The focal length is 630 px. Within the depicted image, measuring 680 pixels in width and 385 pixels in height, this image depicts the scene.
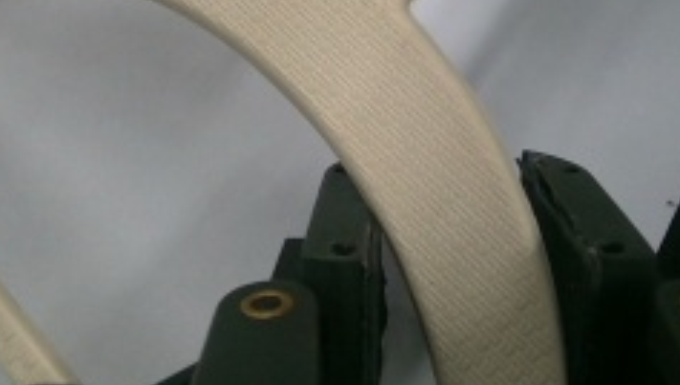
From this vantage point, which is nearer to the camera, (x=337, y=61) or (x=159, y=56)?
(x=337, y=61)

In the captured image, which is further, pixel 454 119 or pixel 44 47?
pixel 44 47

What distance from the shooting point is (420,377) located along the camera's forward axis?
0.342 ft

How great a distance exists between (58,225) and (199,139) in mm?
29

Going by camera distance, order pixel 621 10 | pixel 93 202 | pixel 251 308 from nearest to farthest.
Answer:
pixel 251 308
pixel 93 202
pixel 621 10

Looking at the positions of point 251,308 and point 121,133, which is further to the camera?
point 121,133

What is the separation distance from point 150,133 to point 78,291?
31 millimetres

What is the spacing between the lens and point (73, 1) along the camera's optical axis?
0.129 meters

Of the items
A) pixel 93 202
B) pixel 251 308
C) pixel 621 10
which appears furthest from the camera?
pixel 621 10

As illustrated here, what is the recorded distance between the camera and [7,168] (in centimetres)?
11.7

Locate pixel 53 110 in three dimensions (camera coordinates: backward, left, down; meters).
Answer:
(-0.121, 0.054, -0.016)

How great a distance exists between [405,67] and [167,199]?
2.40 inches

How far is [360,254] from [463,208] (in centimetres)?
1.4

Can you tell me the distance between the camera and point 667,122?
132 millimetres

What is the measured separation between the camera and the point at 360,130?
2.94 inches

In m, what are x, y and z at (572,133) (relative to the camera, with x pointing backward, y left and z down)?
(-0.129, -0.050, -0.013)

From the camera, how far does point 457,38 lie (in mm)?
134

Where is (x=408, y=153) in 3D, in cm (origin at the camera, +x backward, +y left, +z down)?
(-7.5, -0.8, -0.5)

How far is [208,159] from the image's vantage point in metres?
0.121

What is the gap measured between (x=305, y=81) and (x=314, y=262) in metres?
0.022

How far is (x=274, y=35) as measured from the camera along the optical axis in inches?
2.96

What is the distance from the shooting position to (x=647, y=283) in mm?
67
